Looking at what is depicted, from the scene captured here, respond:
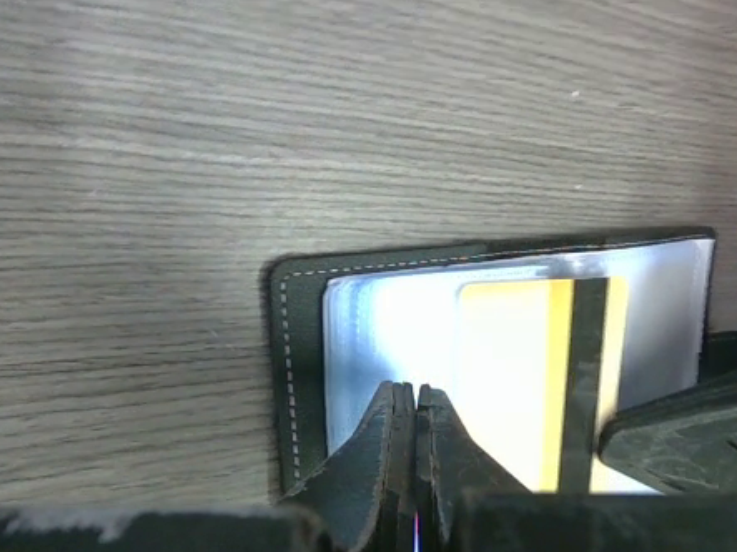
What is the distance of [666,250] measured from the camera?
19.9 centimetres

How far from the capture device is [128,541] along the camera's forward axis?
0.03 m

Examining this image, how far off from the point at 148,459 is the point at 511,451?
0.09m

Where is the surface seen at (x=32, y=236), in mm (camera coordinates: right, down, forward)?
(-60, -7, 123)

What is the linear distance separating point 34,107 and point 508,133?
0.354 feet

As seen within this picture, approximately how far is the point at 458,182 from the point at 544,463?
0.275 feet

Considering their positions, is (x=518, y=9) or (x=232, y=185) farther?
(x=518, y=9)

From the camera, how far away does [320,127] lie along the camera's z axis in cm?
14.7

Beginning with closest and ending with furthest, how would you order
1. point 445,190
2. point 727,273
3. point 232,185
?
point 232,185 → point 445,190 → point 727,273

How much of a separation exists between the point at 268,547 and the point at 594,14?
18.5 cm

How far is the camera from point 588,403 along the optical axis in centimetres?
18.7

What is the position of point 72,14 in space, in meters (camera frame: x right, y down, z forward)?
(-0.051, -0.046, 0.122)

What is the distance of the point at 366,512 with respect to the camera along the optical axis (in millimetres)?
77

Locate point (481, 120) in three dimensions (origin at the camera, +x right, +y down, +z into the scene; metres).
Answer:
(0.029, -0.039, 0.167)

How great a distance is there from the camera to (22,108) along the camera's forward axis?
120mm

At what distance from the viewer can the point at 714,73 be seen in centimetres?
21.0

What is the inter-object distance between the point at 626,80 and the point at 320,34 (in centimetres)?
9.8

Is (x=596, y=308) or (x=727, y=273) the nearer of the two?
(x=596, y=308)

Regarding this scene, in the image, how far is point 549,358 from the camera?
0.18 metres

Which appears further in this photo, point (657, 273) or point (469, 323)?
point (657, 273)

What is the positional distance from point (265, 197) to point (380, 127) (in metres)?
0.03

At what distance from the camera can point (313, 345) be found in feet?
0.49

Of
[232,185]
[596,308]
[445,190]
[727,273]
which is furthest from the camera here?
[727,273]
